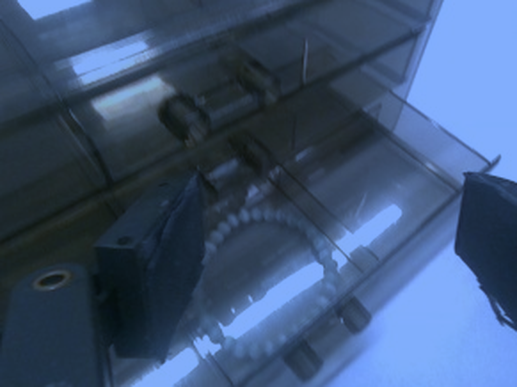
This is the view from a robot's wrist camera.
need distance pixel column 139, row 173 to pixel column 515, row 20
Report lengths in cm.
roughly 34.4 centimeters
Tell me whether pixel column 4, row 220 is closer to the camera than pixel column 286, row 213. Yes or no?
yes
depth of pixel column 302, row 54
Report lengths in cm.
roughly 12.6 centimeters
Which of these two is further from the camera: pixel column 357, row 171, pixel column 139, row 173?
pixel column 357, row 171
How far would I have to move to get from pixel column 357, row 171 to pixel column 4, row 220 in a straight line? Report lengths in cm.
roughly 15.5 centimeters
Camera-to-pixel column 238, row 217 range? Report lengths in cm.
roughly 18.4 centimeters
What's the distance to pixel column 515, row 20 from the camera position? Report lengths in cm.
roughly 30.4 centimeters
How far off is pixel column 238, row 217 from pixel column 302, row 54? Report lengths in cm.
roughly 8.5 centimeters
